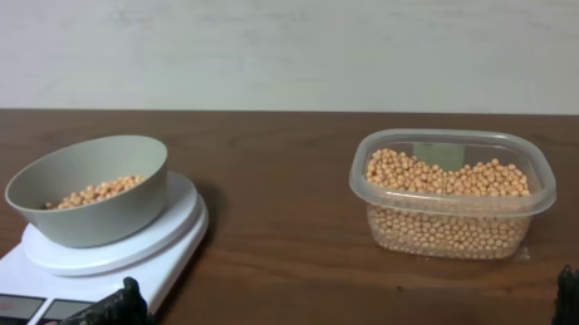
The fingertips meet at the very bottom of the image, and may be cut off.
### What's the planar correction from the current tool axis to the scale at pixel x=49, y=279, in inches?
left: 9.1, then down: 5.3

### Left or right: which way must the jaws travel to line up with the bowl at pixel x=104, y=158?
left

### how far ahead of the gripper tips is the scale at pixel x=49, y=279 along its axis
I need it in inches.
7.1

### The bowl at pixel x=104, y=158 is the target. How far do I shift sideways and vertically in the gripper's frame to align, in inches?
left: 8.8, then down: 2.8

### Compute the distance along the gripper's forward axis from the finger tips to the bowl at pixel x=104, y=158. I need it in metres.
0.276

